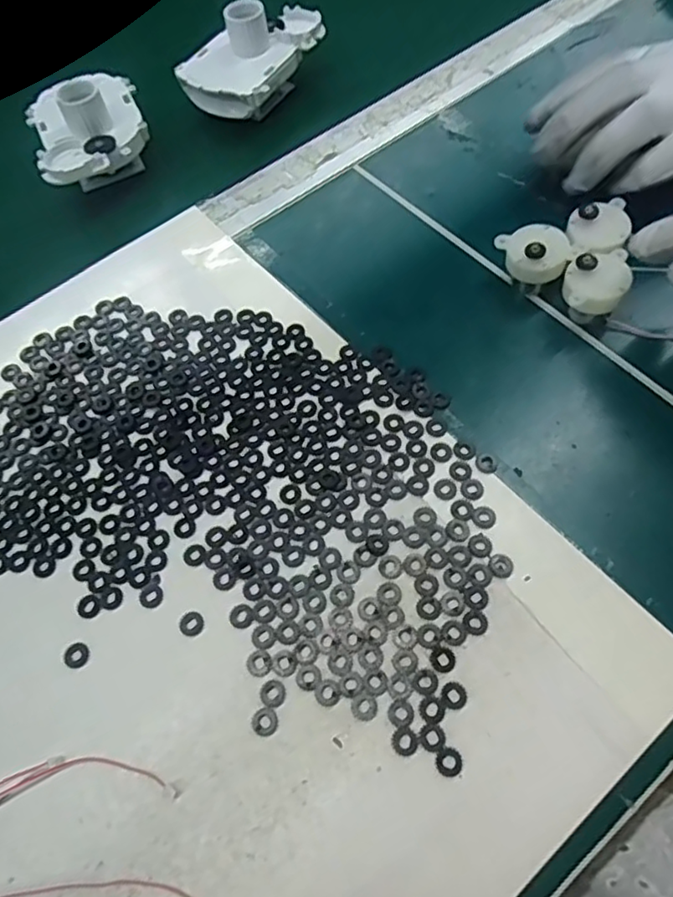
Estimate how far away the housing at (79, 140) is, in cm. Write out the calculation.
Edge pixels: (27, 124), (147, 125)
Physical size ≈ 7.9 cm
Size in the image = √((147 − 27)² + (125 − 124)²) = 120 px
Focal length ≈ 610 px
Depth = focal length × physical size / size in the image = 610 × 7.9 / 120 = 40.2 cm
